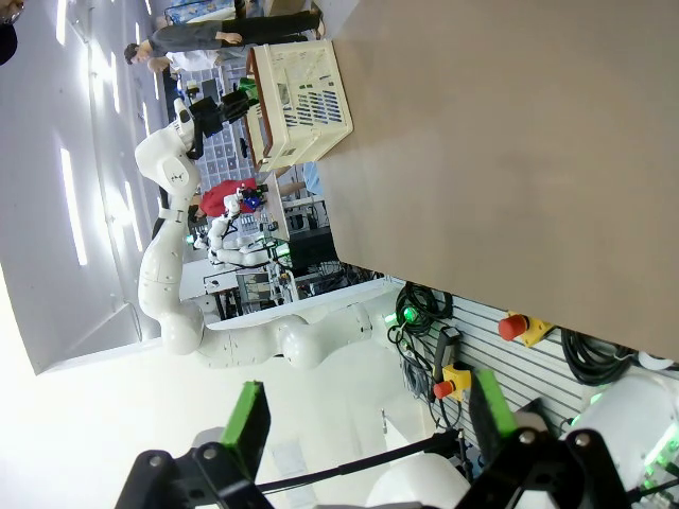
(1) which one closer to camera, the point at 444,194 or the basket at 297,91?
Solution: The point at 444,194.
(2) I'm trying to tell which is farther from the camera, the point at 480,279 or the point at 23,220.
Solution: The point at 23,220.
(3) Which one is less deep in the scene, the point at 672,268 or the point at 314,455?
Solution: The point at 672,268.
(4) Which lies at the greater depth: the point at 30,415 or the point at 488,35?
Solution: The point at 30,415.
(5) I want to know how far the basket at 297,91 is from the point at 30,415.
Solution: 225.6 cm.
